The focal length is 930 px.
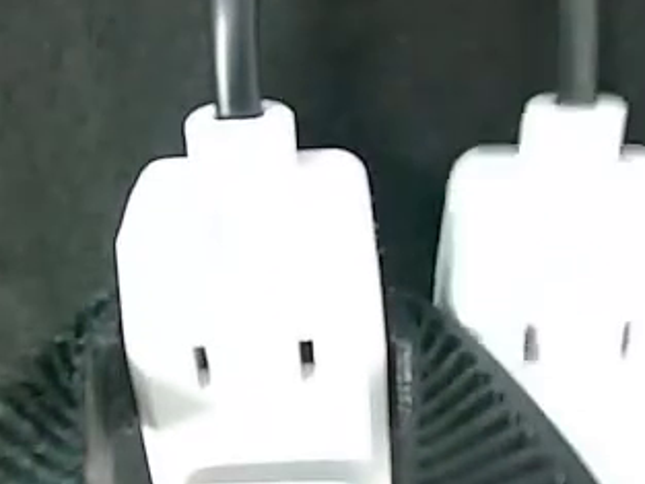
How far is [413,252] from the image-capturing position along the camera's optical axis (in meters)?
0.136

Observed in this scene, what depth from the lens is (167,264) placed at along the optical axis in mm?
107

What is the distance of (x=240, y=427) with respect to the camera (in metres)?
0.113

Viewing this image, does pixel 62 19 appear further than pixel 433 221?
No

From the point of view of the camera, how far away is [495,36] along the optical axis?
121 millimetres

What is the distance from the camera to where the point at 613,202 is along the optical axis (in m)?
0.114

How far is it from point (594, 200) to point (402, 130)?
0.028 metres

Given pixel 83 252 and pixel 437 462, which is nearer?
pixel 437 462

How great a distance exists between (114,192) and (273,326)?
30mm

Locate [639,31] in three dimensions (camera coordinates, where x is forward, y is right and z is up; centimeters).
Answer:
(12.4, 4.2, 2.8)

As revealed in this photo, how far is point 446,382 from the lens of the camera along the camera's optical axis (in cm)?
10.9

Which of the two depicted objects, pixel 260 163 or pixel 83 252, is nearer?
pixel 260 163

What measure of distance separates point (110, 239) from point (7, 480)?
0.041m

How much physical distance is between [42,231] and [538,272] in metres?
0.065

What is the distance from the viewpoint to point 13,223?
12.5cm

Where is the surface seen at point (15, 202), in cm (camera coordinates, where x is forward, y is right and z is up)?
(12.3, -4.1, 0.5)

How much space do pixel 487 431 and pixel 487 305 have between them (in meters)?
0.021

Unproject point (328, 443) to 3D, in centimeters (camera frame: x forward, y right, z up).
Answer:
(11.2, 0.1, -2.4)

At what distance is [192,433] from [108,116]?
0.134ft

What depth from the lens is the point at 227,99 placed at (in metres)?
0.104

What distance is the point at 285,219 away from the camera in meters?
0.106
